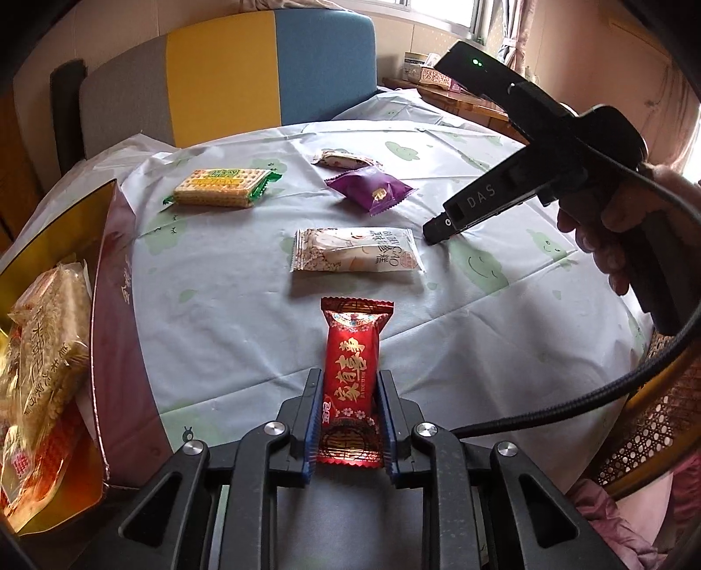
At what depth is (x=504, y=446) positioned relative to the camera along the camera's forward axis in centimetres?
6.4

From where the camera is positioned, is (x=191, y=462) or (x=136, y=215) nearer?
(x=191, y=462)

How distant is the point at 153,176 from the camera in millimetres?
256

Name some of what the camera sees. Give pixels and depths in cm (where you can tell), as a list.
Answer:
- long red snack bar [351,376]: 11.2 cm
- tabletop [482,350]: 14.6 cm
- gift box [109,307]

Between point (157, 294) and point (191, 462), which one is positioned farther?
point (157, 294)

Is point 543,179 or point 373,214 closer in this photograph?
point 543,179

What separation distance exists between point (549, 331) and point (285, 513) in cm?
20.2

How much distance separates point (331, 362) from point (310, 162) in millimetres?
250

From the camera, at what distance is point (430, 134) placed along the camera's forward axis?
0.399 m

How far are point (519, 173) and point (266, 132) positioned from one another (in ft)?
1.262

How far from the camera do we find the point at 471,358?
5.60 inches

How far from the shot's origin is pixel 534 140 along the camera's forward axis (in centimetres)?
8.1

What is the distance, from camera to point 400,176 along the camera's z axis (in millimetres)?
276

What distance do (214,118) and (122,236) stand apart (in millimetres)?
797

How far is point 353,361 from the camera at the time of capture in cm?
11.5

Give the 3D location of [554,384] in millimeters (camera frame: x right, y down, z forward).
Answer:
(135, 51, 133)

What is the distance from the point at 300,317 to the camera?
0.151 meters

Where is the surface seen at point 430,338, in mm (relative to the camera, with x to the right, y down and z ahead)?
(47, 19, 149)
